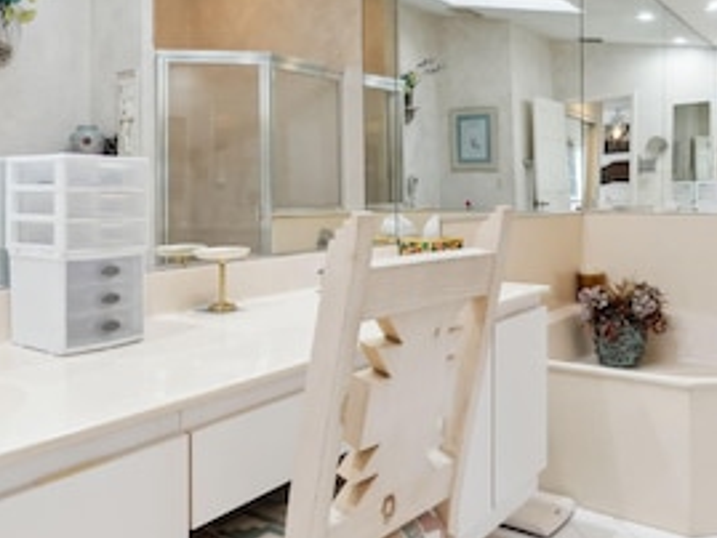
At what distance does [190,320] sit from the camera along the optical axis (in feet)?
5.61

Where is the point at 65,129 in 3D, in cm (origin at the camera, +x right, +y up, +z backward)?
(-61, 30, -153)

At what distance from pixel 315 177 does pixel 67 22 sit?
857 mm

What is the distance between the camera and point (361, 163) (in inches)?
93.7

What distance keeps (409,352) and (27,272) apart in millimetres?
763

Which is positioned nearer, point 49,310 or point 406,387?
point 406,387

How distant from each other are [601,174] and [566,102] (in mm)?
383

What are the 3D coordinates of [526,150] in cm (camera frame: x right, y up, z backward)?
(78, 56, -335)

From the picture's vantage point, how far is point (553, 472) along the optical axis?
104 inches

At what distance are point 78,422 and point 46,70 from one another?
841mm

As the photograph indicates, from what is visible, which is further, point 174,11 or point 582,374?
point 582,374

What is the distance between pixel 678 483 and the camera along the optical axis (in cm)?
239

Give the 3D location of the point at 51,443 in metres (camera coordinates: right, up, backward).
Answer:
(-0.37, -0.20, -0.93)

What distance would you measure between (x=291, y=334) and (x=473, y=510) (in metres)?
0.74

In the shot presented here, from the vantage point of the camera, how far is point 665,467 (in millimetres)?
2406

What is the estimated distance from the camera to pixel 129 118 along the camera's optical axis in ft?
5.42

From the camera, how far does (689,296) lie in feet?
10.8

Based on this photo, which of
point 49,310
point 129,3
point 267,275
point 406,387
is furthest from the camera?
point 267,275

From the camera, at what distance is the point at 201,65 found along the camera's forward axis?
1797 millimetres

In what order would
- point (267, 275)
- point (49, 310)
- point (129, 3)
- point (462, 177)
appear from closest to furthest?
point (49, 310)
point (129, 3)
point (267, 275)
point (462, 177)

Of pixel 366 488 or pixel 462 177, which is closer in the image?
pixel 366 488

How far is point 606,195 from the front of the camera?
11.4 ft

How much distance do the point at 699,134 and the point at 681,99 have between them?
18cm
